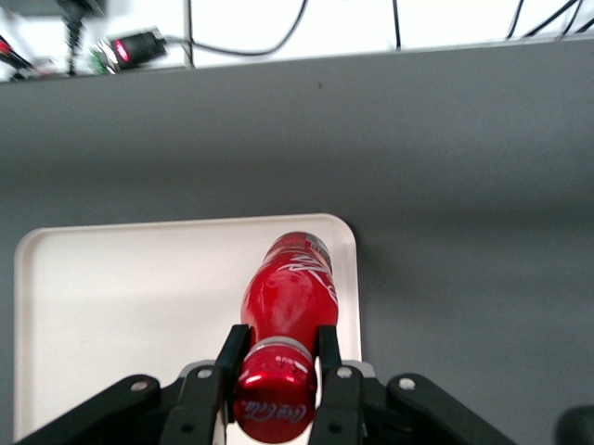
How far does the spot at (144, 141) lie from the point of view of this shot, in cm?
About 40.2 cm.

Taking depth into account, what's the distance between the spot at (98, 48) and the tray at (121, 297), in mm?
About 283 mm.

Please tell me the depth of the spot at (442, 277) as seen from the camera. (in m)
About 0.371 m.

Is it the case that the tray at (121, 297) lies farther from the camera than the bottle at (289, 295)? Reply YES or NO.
YES.

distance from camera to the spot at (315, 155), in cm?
About 38.8 cm.

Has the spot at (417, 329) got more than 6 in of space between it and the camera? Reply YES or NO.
YES.

